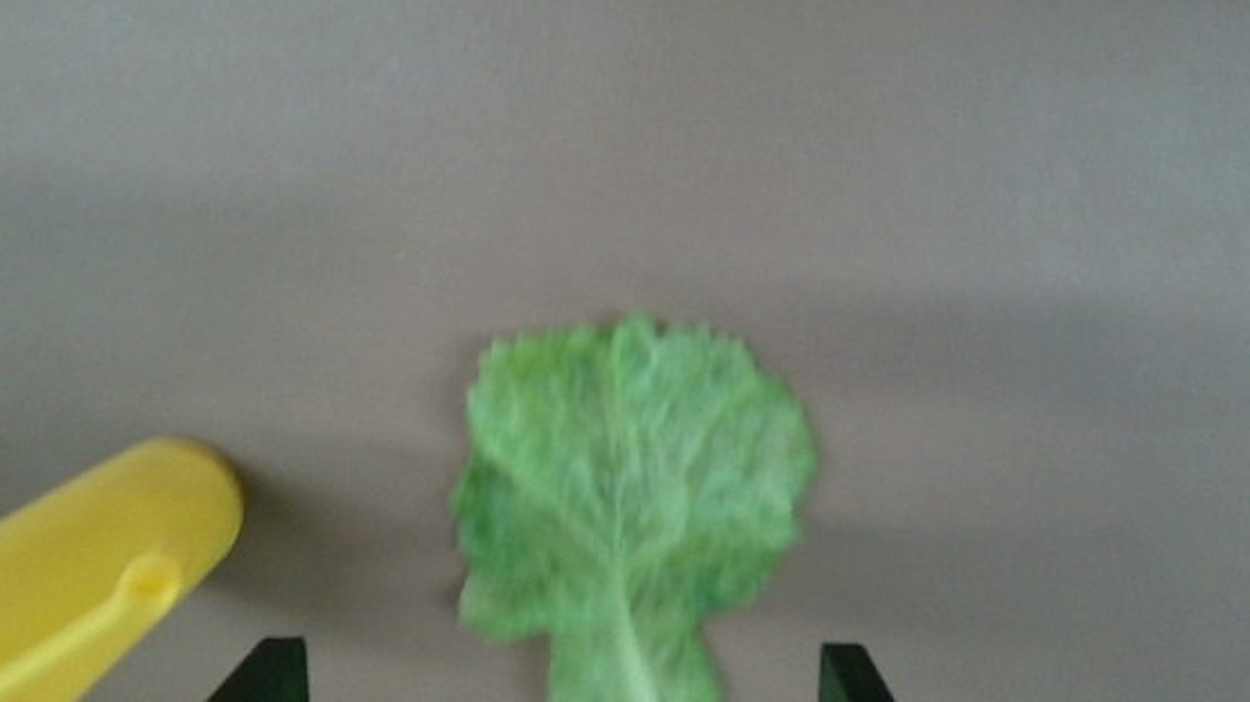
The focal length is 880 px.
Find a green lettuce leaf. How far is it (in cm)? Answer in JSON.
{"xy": [639, 466], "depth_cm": 27.4}
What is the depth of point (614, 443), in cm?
27.3
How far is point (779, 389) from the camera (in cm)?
28.1
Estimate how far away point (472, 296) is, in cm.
27.9
